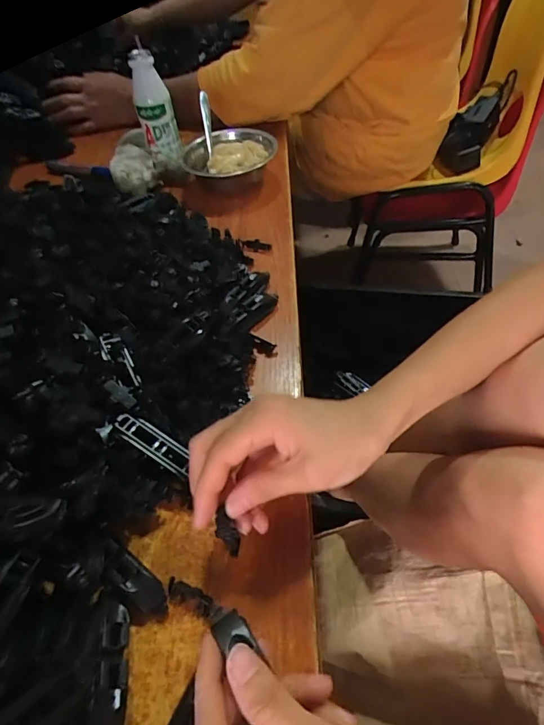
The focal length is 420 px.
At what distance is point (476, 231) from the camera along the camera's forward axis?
3.180 feet

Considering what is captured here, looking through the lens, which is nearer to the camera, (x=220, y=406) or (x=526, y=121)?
(x=220, y=406)

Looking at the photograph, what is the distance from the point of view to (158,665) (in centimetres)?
24.8

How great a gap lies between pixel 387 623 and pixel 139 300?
422mm

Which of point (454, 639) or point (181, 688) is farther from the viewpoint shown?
point (454, 639)

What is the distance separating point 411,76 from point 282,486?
2.649 ft

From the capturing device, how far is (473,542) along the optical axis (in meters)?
0.286

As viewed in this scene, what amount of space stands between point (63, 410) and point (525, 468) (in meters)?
0.299

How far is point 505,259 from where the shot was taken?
1.404 m

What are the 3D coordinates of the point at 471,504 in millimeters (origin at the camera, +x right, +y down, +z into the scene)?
(132, 94, 281)

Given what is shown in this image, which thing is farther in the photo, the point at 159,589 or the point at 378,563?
the point at 378,563

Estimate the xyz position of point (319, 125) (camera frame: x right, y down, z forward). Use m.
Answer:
(0.094, -0.471, 0.840)

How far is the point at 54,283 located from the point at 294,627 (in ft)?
1.012

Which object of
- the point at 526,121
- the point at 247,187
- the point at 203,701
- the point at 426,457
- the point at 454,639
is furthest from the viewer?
the point at 526,121

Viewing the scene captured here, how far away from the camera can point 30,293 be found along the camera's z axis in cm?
33.3

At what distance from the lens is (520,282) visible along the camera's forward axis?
0.995ft

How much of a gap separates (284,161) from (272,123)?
15.0 centimetres

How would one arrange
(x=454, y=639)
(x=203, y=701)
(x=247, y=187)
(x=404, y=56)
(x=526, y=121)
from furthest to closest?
(x=526, y=121), (x=404, y=56), (x=247, y=187), (x=454, y=639), (x=203, y=701)

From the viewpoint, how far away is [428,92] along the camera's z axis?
2.513 ft

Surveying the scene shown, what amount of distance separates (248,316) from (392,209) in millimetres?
668

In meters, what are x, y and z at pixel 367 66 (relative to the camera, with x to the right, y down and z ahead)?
(0.162, -0.502, 0.717)

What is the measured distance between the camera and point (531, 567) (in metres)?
0.246

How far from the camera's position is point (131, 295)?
1.216 ft
